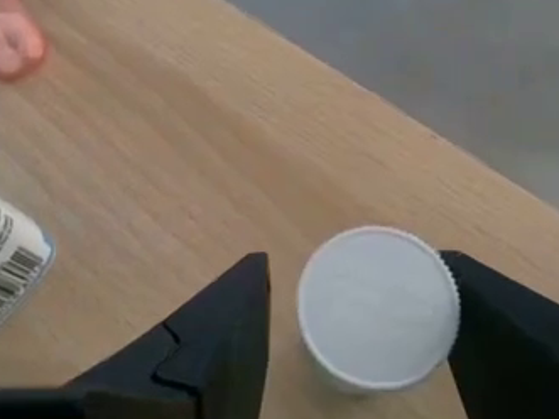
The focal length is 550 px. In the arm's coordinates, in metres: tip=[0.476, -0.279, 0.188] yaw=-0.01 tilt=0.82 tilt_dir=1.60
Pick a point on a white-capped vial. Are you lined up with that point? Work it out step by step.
White-capped vial: pixel (379, 304)
Going straight down, the gripper lands at: (362, 272)
Error right in the picture ≈ 0.001 m
Error up in the picture ≈ -0.011 m
Picture right, in the arm's axes = (cos(yaw), sin(yaw)) = (cos(-0.01), sin(-0.01)) = (1.000, -0.010)
Picture up, in the arm's axes = (-sin(yaw), cos(yaw)) = (0.010, 1.000)
Move = error right × picture right + error up × picture up = 0.001 × (1.000, -0.010) + (-0.011) × (0.010, 1.000) = (0.001, -0.011) m
Target = tip + move = (0.476, -0.279) + (0.001, -0.011) = (0.477, -0.290) m
Distance to move = √(0.001² + (-0.011)²) = 0.011 m
Lined up (within 0.02 m)? 0.011 < 0.02, so yes
